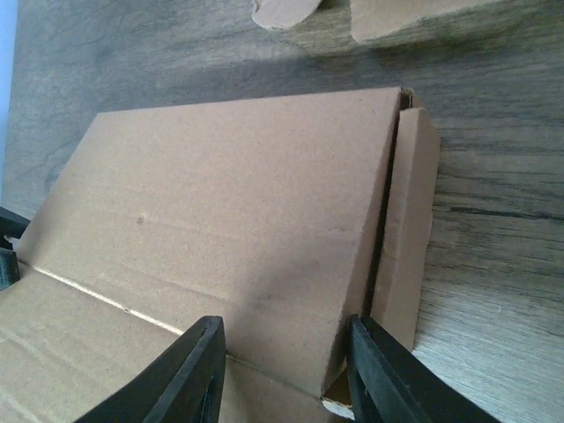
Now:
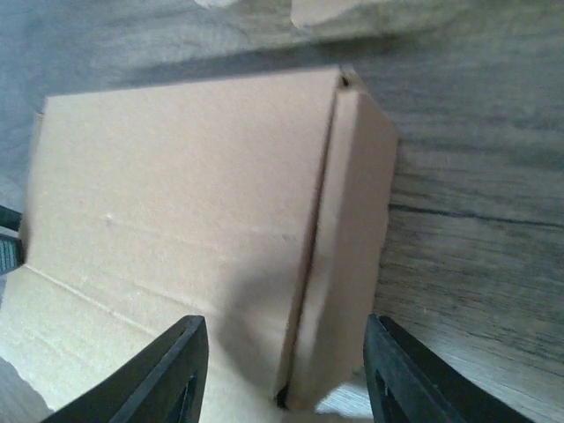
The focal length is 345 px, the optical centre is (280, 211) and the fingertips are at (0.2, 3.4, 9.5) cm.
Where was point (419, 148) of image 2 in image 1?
[486, 152]
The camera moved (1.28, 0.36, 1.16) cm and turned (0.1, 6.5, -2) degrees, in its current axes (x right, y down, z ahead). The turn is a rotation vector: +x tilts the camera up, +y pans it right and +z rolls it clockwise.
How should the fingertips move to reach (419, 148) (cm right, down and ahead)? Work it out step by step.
Same point in image 1: (486, 152)
Lens distortion: small
With the camera's turn undone = (486, 152) rotated by (-0.1, -6.5, 2) degrees = (438, 162)
Parallax in x = 438 - 419 = 19 px
Pixels from centre = 438 - 280 = 158 px
Depth = (focal length * move right - pixels from centre * move ahead) / parallax = (345 * 1.28 - 158 * 1.16) / 19 = (441.6 - 183.28) / 19 = 258.32 / 19 = 13.6 cm
Right of the camera = (x - centre x) * depth / focal length = (419 - 280) * 13.6 / 345 = 5.5 cm
Down from the camera = (y - centre y) * depth / focal length = (148 - 211) * 13.6 / 345 = -2.5 cm
Offset = (right, down, depth) - fingertips = (5.5, -2.5, 13.6) - (0.2, 3.4, 9.5) = (5.3, -5.9, 4.1) cm
Between the fingers? no
